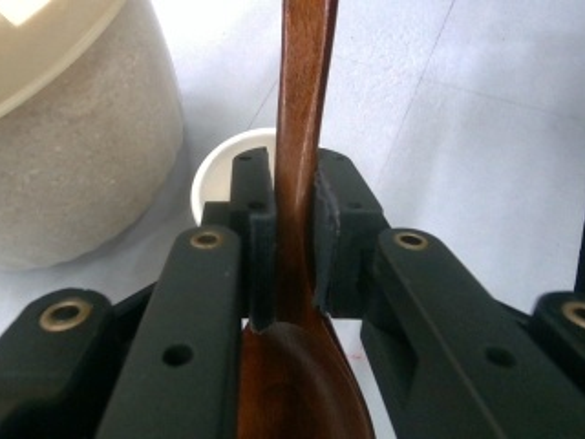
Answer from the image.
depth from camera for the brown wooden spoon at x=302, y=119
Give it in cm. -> 9.1 centimeters
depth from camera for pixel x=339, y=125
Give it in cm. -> 26.3 centimeters
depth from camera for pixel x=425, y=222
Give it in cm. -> 23.1 centimeters
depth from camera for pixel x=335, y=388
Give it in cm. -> 9.6 centimeters
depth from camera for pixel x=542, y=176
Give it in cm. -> 24.2 centimeters
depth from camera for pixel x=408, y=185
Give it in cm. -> 24.1 centimeters
